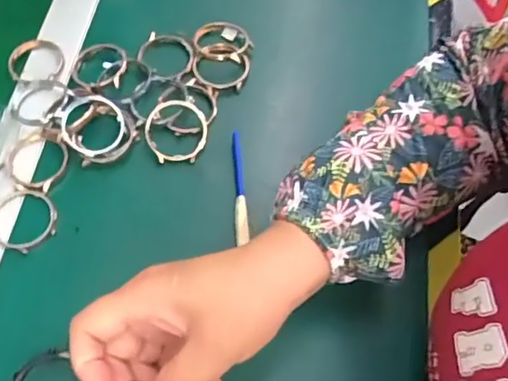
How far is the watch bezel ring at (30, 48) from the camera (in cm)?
44.6
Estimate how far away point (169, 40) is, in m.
0.435
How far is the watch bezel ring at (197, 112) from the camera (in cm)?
40.2
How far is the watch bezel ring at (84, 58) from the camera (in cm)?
43.2
